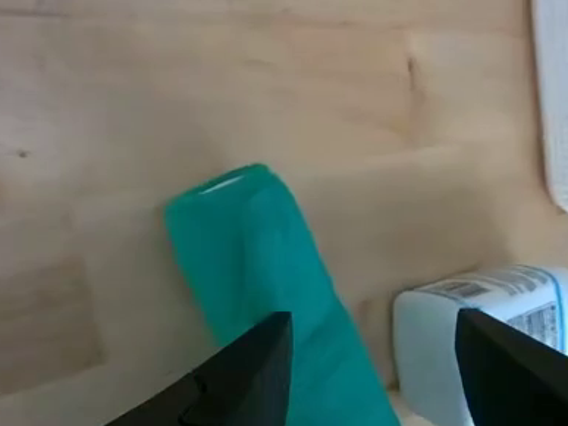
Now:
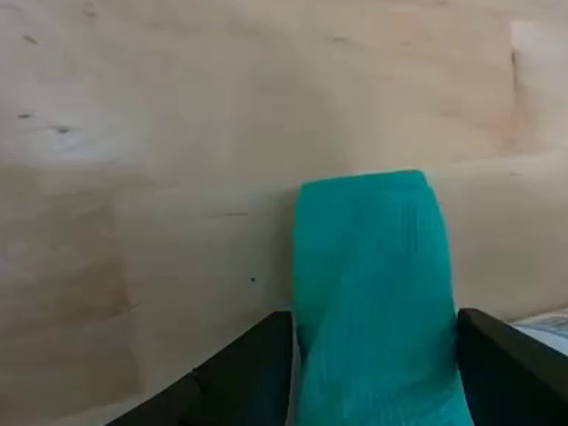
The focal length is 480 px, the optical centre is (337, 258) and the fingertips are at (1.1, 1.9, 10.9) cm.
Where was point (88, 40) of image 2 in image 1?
[40, 81]
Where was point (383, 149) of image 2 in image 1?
[302, 152]
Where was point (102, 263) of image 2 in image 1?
[63, 260]
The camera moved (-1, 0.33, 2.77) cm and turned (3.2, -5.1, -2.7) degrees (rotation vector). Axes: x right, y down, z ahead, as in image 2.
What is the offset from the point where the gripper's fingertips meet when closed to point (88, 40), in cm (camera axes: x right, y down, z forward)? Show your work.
Match in image 1: (40, 81)
Lens distortion: small
Corrected for the turn = (40, 81) rotated by (-3.2, 5.1, 2.7) degrees = (108, 107)
Parallax in y = 107 - 40 = 67 px
Pixels from centre = 107 - 258 = -151 px
Depth = (focal length × move down - pixels from centre × move ahead) / parallax = (480 × 0.33 - (-151) × 2.77) / 67 = (158.4 - (-418.27)) / 67 = 576.67 / 67 = 8.6 cm
Right of the camera = (x - centre x) × depth / focal length = (88 - 337) × 8.6 / 480 = -4.5 cm
Down from the camera = (y - centre y) × depth / focal length = (40 - 258) × 8.6 / 480 = -3.9 cm
Offset = (right, down, depth) - fingertips = (-4.5, -3.9, 8.6) - (1.1, 1.9, 10.9) = (-5.6, -5.8, -2.3) cm
Between the fingers? no
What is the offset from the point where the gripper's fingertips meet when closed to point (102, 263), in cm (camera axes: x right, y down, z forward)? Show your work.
Match in image 1: (63, 260)
Lens distortion: small, but the shift is too small to rely on once the turn is undone
Estimated depth ≈ 9.6 cm
Right of the camera = (x - centre x) × depth / focal length = (102 - 337) × 9.6 / 480 = -4.7 cm
Down from the camera = (y - centre y) × depth / focal length = (263 - 258) × 9.6 / 480 = 0.1 cm
Offset = (right, down, depth) - fingertips = (-4.7, 0.1, 9.6) - (1.1, 1.9, 10.9) = (-5.8, -1.8, -1.3) cm
Between the fingers? no
